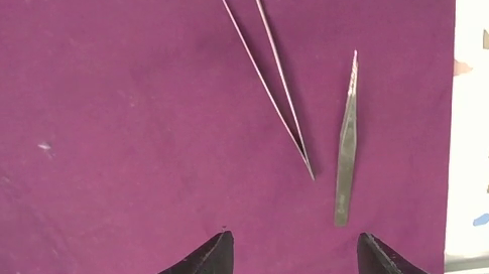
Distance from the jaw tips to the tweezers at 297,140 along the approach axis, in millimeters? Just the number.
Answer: 108
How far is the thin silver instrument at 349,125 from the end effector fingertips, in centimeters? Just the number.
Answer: 12.0
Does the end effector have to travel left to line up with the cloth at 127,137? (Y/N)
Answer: Y.
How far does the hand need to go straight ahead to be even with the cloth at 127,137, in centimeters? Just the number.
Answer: 11.2
